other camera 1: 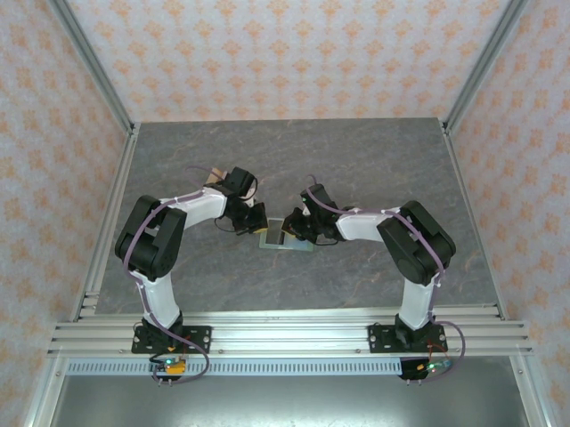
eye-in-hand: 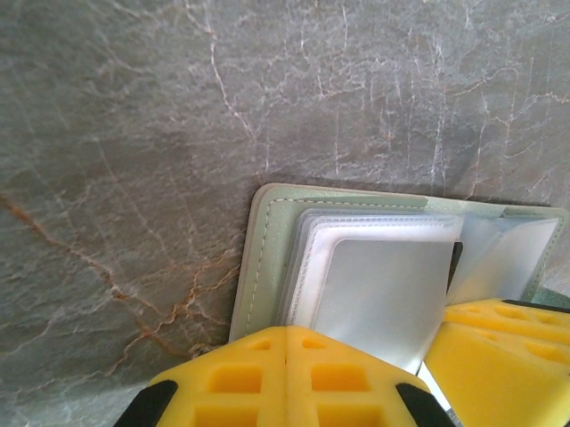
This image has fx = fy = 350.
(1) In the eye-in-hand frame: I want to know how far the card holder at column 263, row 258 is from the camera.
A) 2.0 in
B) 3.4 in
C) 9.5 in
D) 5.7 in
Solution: B)
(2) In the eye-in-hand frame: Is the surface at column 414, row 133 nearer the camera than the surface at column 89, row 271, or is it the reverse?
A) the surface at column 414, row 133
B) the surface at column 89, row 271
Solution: B)
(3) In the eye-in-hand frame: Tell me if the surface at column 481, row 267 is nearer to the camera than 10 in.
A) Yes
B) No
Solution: A)
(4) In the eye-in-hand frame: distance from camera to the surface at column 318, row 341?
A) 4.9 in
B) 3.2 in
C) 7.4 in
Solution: B)
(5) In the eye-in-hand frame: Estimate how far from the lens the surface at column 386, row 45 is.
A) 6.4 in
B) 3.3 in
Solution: B)
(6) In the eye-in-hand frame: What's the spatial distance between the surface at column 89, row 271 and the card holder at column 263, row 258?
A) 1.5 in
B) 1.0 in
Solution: A)
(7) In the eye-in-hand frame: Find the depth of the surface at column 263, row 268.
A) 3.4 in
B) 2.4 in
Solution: A)
